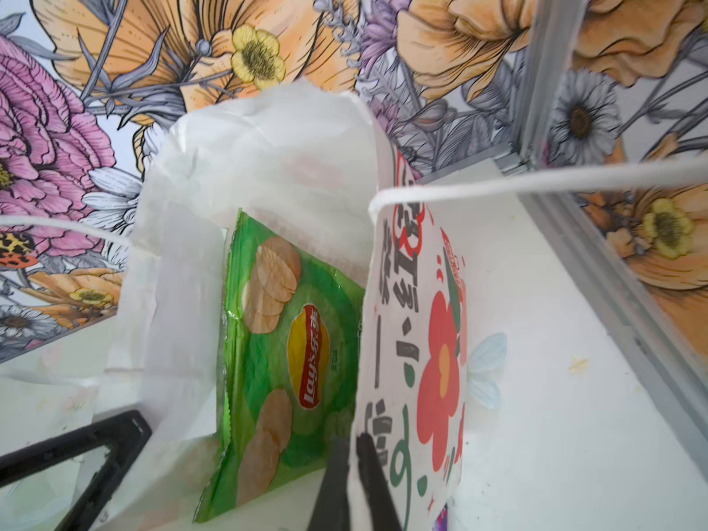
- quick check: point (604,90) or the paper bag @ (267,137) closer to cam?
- the paper bag @ (267,137)
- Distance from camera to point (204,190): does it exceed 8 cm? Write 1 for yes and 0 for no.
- 1
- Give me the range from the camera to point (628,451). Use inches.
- ~11.2 in
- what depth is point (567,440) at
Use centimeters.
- ~30.2 cm
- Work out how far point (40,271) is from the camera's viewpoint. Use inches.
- ~19.7 in
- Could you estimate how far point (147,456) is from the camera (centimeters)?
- ~14.0 cm
